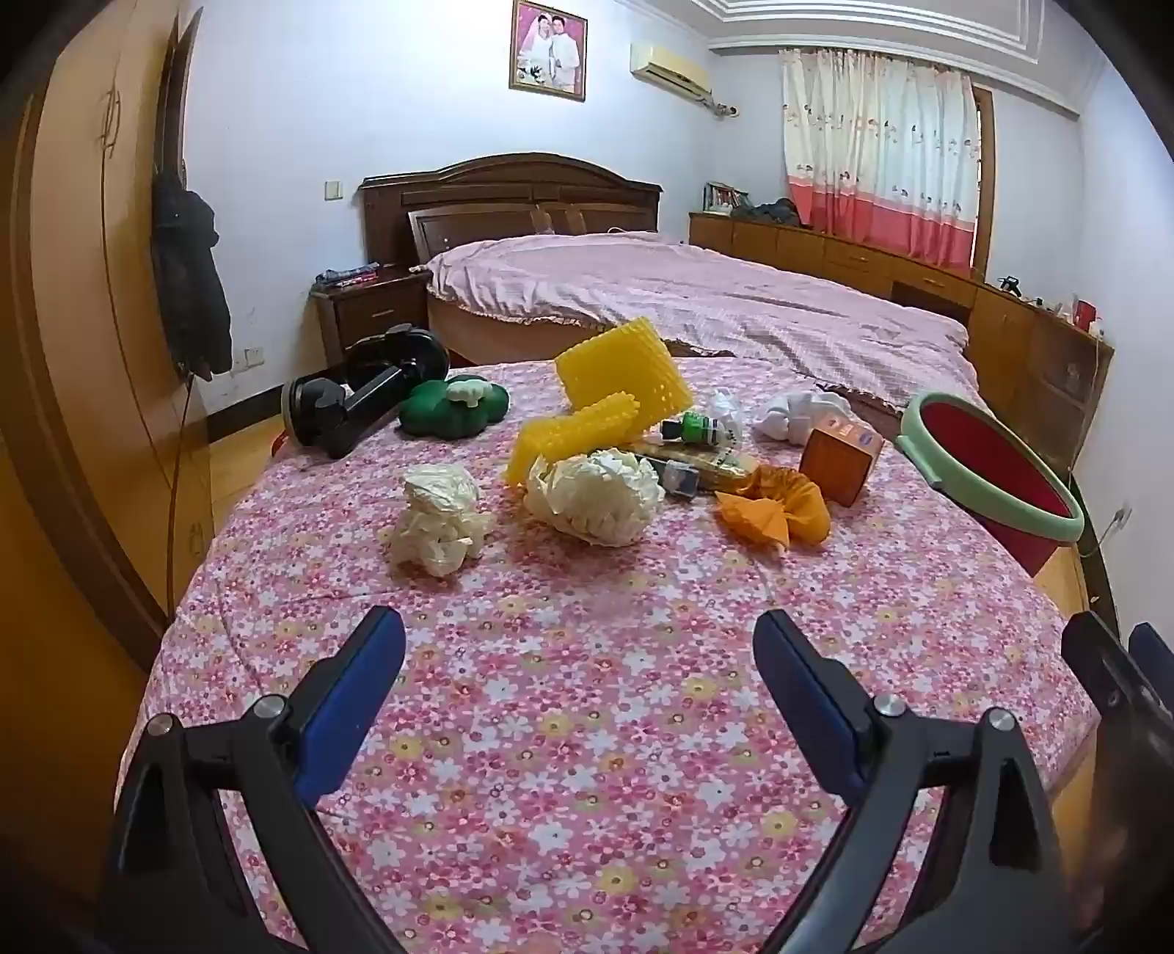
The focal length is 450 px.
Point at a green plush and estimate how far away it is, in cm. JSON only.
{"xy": [452, 408], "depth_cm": 34.6}
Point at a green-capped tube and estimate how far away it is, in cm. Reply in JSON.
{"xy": [694, 428], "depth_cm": 29.2}
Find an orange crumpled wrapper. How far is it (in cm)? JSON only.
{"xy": [775, 507], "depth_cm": 24.9}
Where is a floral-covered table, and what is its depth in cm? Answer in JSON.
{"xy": [588, 698], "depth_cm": 17.0}
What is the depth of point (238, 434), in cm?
158.4
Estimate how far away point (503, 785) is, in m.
0.137
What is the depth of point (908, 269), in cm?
211.6
